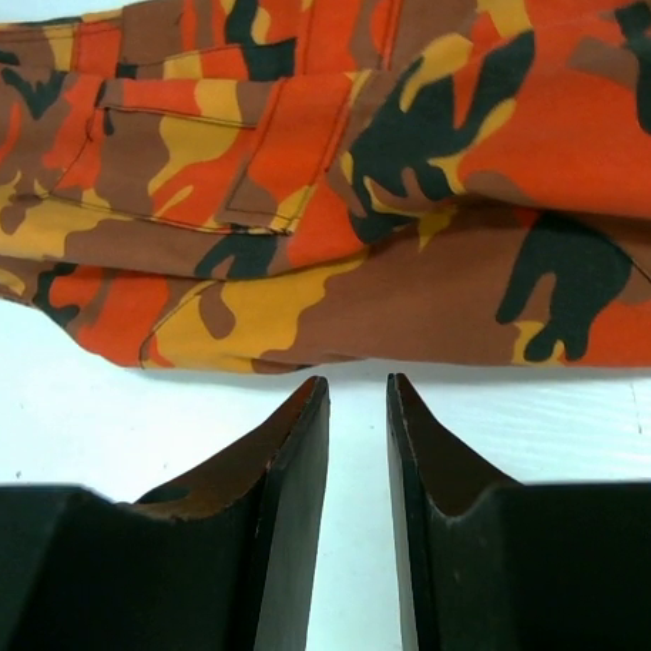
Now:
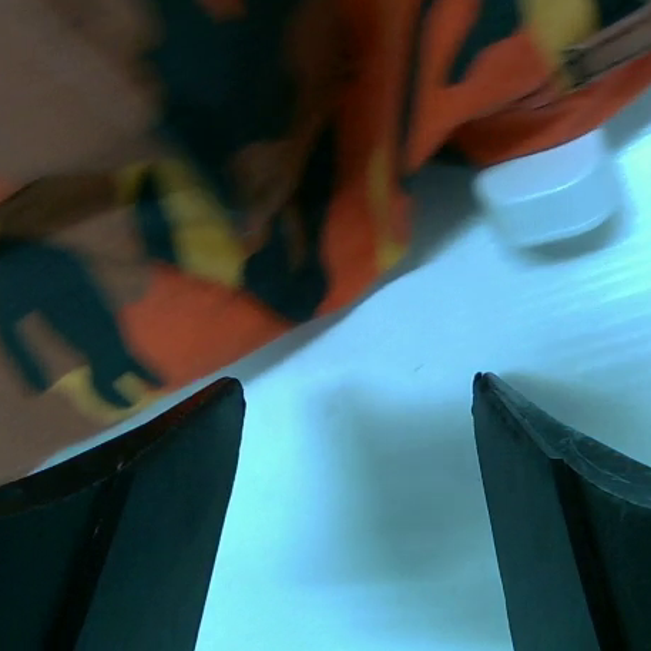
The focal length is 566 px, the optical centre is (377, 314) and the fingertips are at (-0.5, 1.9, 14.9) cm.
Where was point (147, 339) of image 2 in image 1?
[600, 329]
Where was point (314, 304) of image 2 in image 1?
out of view
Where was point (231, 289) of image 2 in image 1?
out of view
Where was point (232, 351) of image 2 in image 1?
[630, 360]
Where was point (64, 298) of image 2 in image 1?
[588, 278]
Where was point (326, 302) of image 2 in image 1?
out of view
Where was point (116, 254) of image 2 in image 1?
out of view
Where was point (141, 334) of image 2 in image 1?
[603, 324]
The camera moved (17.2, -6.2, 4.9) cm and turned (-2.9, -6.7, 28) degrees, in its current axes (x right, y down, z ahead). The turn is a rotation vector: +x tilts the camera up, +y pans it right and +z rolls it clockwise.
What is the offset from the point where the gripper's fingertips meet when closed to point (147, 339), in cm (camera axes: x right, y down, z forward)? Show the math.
Same point in image 1: (600, 329)
Lens distortion: small
Without the rotation = (600, 329) rotated by (2.9, 6.7, -28) degrees = (652, 172)
Shift in x = 652 - 147 = 505 px
Pixels from centre = 652 - 377 = 275 px
Depth = (focal length · move right - pixels from centre · move ahead) / shift = (566 · 17.2 - 275 · 4.9) / 505 = (9735.2 - 1347.5) / 505 = 8387.7 / 505 = 16.6 cm
Right of the camera = (x - centre x) · depth / focal length = (147 - 377) · 16.6 / 566 = -6.7 cm
Down from the camera = (y - centre y) · depth / focal length = (339 - 314) · 16.6 / 566 = 0.7 cm
Offset = (right, down, depth) - fingertips = (-6.7, 0.7, 16.6) - (-0.5, 1.9, 14.9) = (-6.2, -1.2, 1.7) cm
Would the fingertips close on that exact spot? no
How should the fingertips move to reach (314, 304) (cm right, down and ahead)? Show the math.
Same point in image 1: out of view, so can't triangulate
Depth ≈ 17.1 cm
Right of the camera = (x - centre x) · depth / focal length = (314 - 377) · 17.1 / 566 = -1.9 cm
Down from the camera = (y - centre y) · depth / focal length = (304 - 314) · 17.1 / 566 = -0.3 cm
Offset = (right, down, depth) - fingertips = (-1.9, -0.3, 17.1) - (-0.5, 1.9, 14.9) = (-1.4, -2.2, 2.2) cm
Would the fingertips close on that exact spot? no
